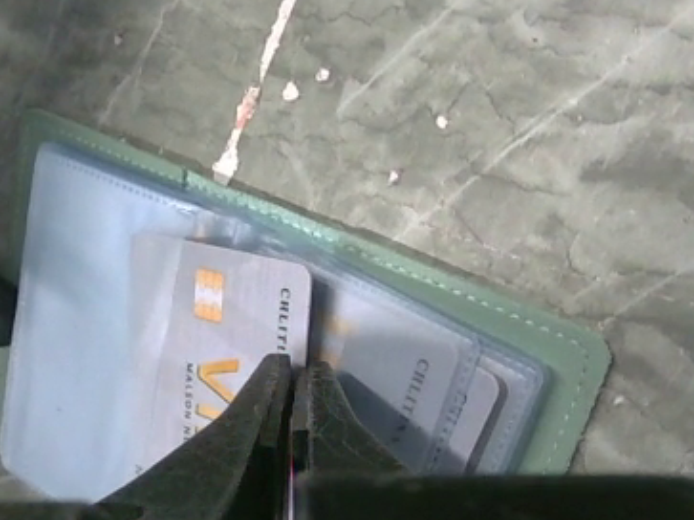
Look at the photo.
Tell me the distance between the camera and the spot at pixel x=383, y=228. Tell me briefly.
I'd say 0.155 metres.
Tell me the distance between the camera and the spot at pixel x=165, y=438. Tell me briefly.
I'd say 0.175 metres.
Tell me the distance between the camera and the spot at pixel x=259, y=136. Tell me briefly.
I'd say 0.168 metres.
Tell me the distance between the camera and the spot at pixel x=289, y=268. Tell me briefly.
I'd say 0.156 metres.
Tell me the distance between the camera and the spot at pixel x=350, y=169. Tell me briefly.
I'd say 0.157 metres.
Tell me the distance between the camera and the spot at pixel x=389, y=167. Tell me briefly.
I'd say 0.153 metres.
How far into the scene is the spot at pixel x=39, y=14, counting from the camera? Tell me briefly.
Approximately 0.200 metres.
